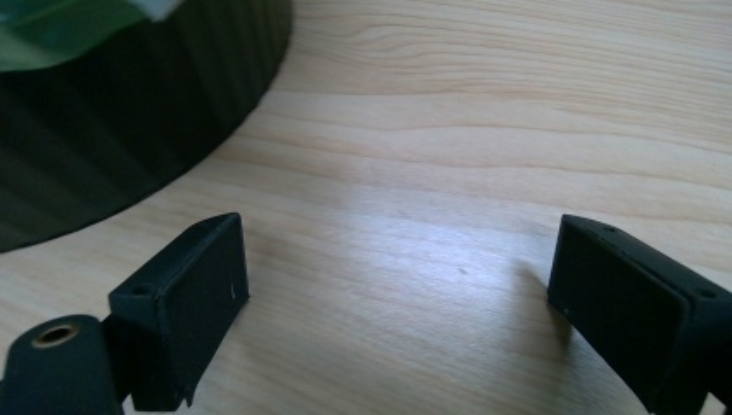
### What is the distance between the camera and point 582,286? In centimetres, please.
7.6cm.

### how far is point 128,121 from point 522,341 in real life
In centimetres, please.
11.2cm.

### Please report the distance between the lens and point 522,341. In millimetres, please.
95mm.

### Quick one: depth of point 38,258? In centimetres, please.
10.5cm.

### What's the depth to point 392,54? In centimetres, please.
14.6cm.

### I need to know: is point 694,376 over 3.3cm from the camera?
Yes.

